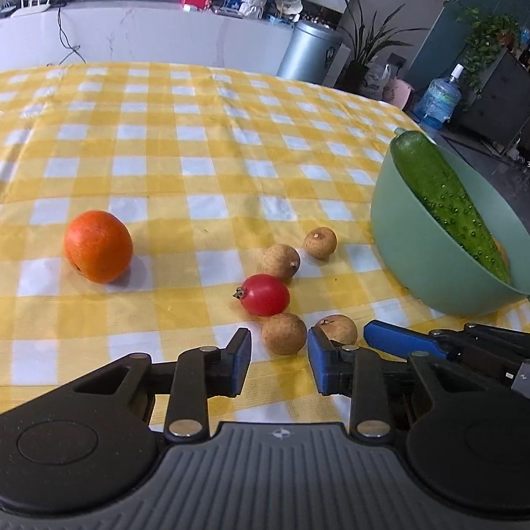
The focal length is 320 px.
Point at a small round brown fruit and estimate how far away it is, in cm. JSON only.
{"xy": [284, 333], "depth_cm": 17.8}
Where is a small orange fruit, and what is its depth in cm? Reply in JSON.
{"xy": [99, 248], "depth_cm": 15.7}
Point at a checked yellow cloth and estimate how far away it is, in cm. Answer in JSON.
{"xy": [215, 165], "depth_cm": 28.5}
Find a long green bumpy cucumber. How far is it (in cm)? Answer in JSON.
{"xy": [428, 174], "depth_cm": 19.6}
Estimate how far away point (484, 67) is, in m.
1.916
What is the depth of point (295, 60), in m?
1.392
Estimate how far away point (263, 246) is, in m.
0.242
